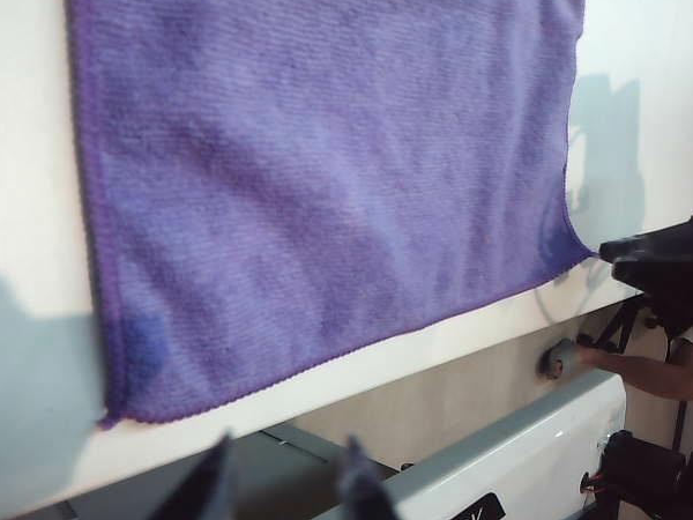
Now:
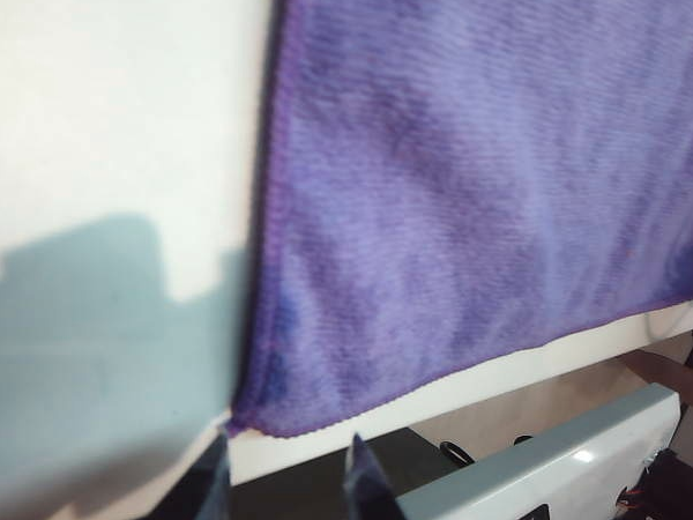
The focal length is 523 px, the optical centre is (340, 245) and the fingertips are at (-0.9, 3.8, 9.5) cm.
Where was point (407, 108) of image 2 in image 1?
[202, 135]
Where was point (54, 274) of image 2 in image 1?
out of view
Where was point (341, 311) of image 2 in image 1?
[188, 306]
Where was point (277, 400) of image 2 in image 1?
[140, 387]
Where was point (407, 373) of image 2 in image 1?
[277, 360]
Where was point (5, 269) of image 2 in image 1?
out of view
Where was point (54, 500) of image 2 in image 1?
out of view
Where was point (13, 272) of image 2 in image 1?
out of view
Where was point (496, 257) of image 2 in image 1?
[336, 250]
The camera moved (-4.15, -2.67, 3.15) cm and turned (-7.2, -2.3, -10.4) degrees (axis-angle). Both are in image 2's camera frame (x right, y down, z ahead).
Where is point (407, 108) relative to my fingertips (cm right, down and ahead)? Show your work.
Same point in image 1: (202, 135)
Lens distortion: small
Without the rotation = (202, 135) rotated by (7.2, 2.3, 10.4) degrees = (248, 44)
Shift in x = 248 - 407 = -159 px
Pixels from centre = 248 - 340 = -92 px
Depth = (focal length * move right - pixels from centre * move ahead) / shift = (523 * (-4.15) - (-92) * 3.15) / (-159) = (-2170.45 - (-289.8)) / (-159) = -1880.65 / (-159) = 11.8 cm
Right of the camera = (x - centre x) * depth / focal length = (407 - 340) * 11.8 / 523 = 1.5 cm
Down from the camera = (y - centre y) * depth / focal length = (108 - 245) * 11.8 / 523 = -3.1 cm
From the fingertips = (right, down, depth) - fingertips = (1.5, -3.1, 11.8) - (-0.9, 3.8, 9.5) = (2.4, -6.9, 2.3) cm
Between the fingers? no
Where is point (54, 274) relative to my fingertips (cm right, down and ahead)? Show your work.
Same point in image 1: out of view, so can't triangulate
Depth: about 8.9 cm
Right of the camera = (x - centre x) * depth / focal length = (54 - 340) * 8.9 / 523 = -4.9 cm
Down from the camera = (y - centre y) * depth / focal length = (274 - 245) * 8.9 / 523 = 0.5 cm
From the fingertips = (right, down, depth) - fingertips = (-4.9, 0.5, 8.9) - (-0.9, 3.8, 9.5) = (-4.0, -3.3, -0.6) cm
Between the fingers? no
